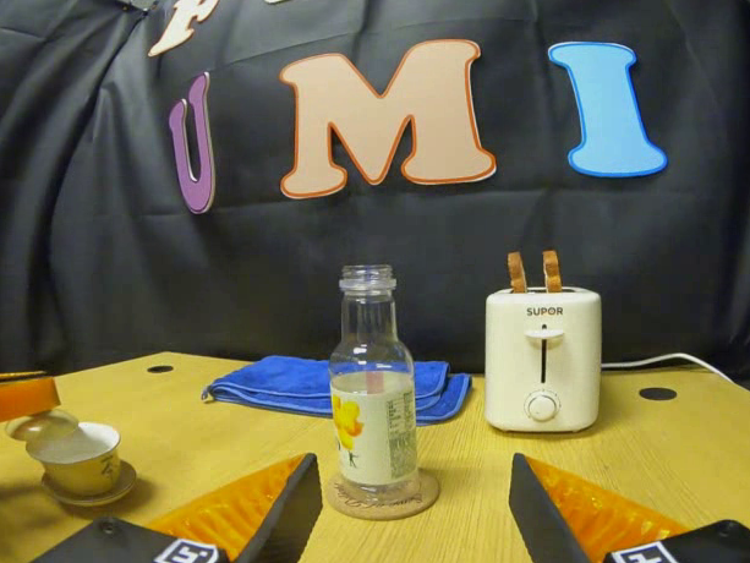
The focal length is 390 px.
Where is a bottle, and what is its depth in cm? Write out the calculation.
Pixel: (368, 361)
Edge pixels: (331, 387), (413, 382)
Size in the image = √((413 - 331)² + (387 - 382)²) = 82 px
True size ≈ 4.7 cm
Distance = focal length · true size / size in the image = 390 · 4.7 / 82 = 22.4 cm
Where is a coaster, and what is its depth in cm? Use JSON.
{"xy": [368, 512], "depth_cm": 21.1}
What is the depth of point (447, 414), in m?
0.39
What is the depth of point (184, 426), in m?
0.34
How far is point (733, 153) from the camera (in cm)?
39.8
